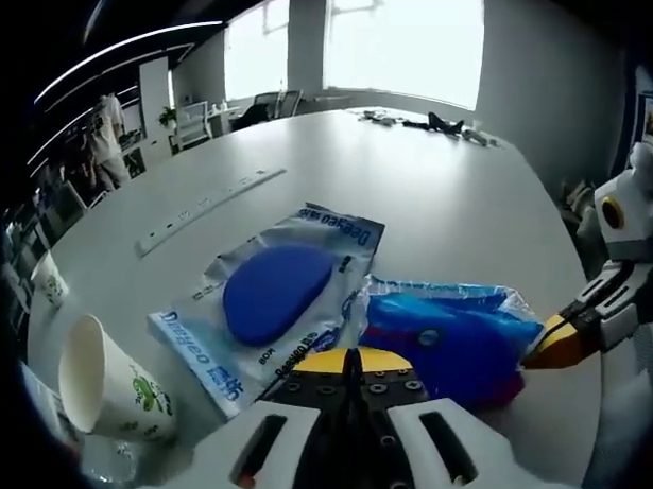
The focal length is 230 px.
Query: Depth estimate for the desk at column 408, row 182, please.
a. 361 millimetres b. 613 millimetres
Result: a
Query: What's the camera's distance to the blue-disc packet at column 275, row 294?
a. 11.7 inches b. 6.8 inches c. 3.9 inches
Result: b
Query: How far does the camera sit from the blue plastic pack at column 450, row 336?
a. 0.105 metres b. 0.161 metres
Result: a
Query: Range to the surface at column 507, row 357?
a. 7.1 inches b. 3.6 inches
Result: b
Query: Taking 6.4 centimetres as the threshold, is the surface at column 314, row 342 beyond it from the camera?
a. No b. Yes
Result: b
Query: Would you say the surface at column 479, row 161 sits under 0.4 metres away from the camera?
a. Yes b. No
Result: b
